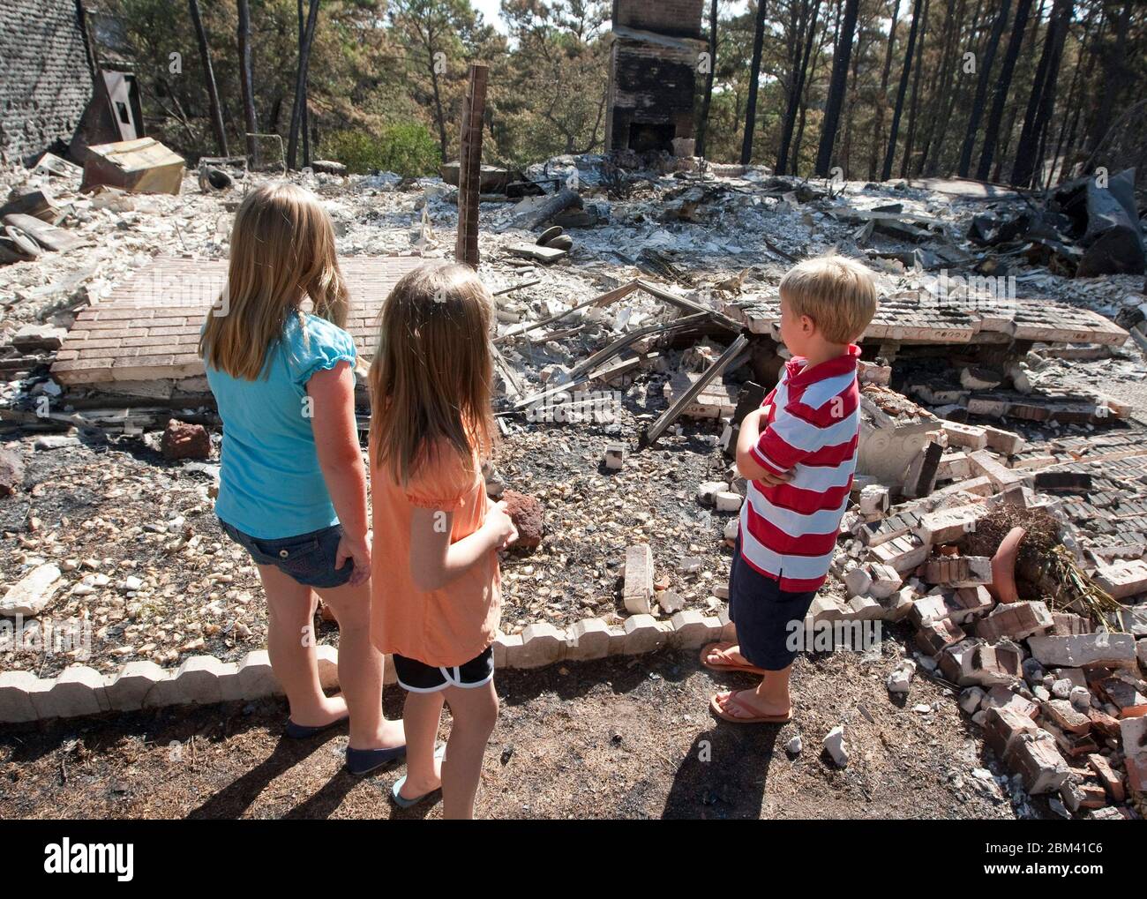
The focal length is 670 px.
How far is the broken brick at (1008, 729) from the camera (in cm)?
265.8
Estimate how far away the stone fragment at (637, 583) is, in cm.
344.5
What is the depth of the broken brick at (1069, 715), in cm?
272.7
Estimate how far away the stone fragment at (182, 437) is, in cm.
451.6
